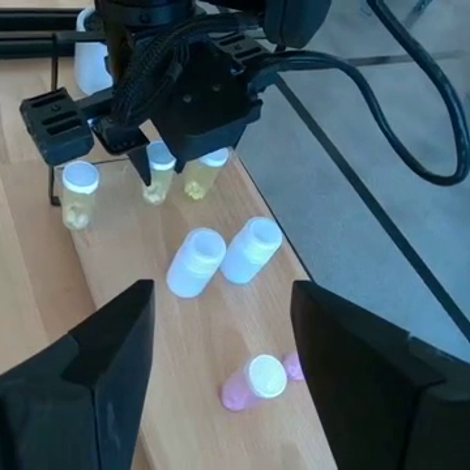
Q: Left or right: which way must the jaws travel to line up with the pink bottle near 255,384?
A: right
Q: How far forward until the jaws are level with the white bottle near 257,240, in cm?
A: roughly 21.3 cm
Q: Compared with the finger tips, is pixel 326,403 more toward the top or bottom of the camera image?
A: bottom
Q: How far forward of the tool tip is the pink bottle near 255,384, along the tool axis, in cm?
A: roughly 12.0 cm
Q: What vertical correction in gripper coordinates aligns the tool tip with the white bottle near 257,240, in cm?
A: down: 6.8 cm
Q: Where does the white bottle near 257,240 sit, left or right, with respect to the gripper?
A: right
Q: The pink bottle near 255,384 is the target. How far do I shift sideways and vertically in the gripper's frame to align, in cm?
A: right: 3.6 cm, down: 12.8 cm
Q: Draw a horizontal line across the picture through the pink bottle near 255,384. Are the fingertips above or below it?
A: above
